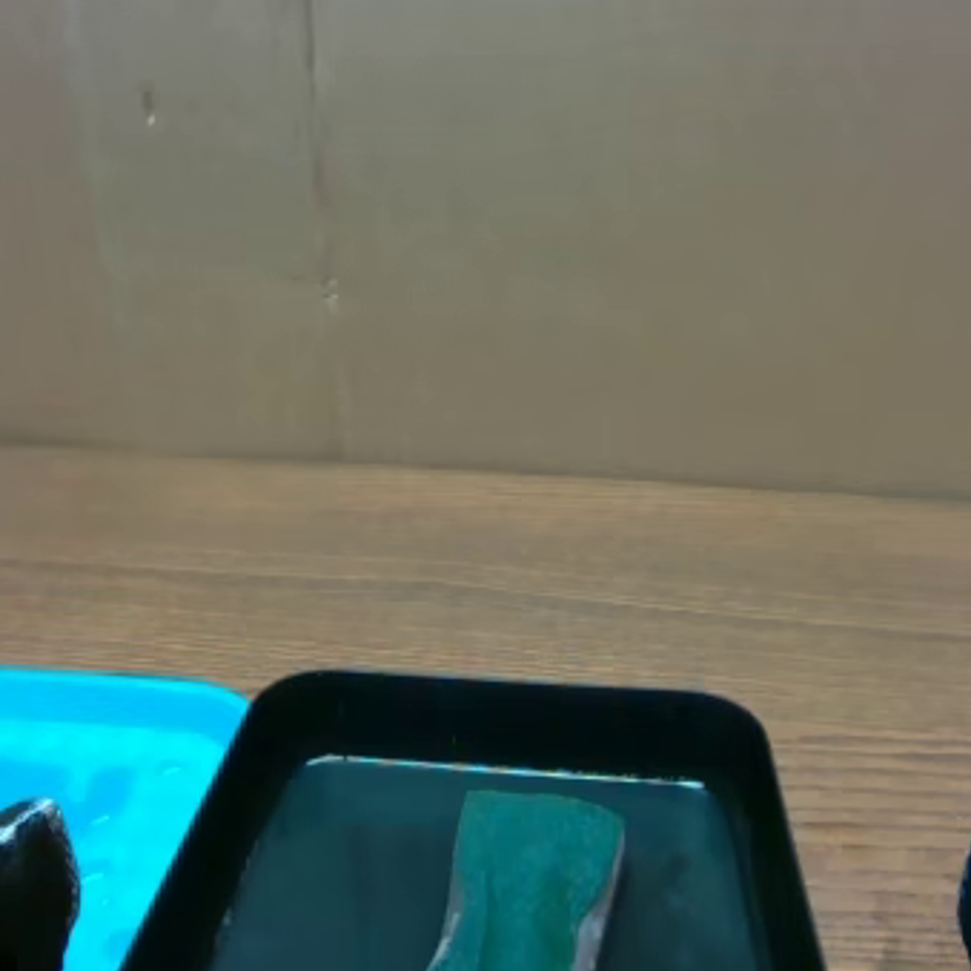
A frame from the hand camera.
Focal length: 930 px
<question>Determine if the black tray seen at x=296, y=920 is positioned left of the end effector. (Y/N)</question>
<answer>Y</answer>
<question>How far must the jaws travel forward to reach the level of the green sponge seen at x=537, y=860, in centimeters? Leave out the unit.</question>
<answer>14.5</answer>
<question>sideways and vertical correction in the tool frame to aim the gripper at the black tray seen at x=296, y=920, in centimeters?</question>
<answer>left by 7.1, down by 17.3</answer>
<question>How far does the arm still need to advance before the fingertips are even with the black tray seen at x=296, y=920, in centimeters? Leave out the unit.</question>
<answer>14.5</answer>
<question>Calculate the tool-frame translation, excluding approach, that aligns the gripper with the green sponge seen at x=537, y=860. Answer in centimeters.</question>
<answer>right by 0.7, down by 14.7</answer>
